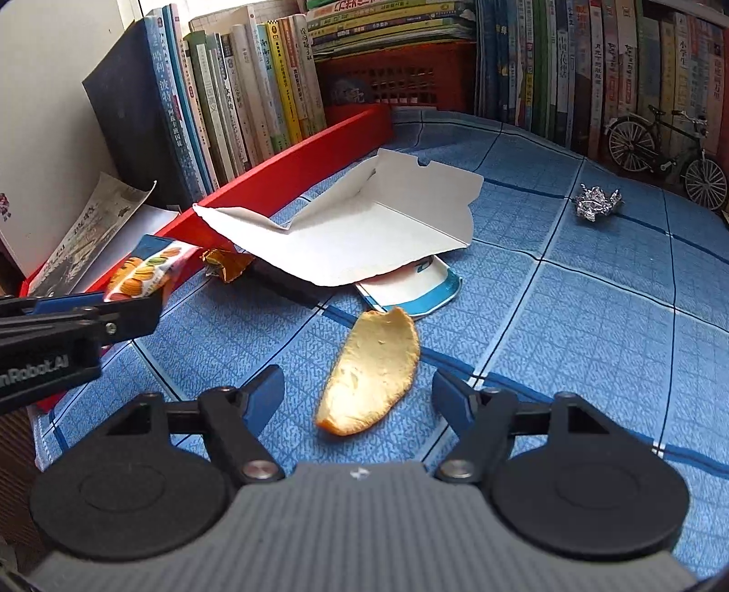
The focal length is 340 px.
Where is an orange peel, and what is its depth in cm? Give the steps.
Pixel: (372, 374)
Edge pixels: (337, 358), (408, 391)
Size in the image = sqrt((408 - 337)^2 + (391 - 358)^2) = 78 px
Physical size ≈ 3.9 cm
Distance = focal length * physical size / size in the image = 340 * 3.9 / 78 = 17.0 cm
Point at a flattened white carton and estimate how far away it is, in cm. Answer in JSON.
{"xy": [365, 228], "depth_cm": 25.9}
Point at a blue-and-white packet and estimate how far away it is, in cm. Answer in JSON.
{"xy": [419, 292], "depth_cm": 20.7}
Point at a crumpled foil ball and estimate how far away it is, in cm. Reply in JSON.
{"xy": [595, 203], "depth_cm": 24.0}
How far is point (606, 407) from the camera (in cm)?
12.7
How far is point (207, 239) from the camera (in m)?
0.272
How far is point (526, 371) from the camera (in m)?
0.154
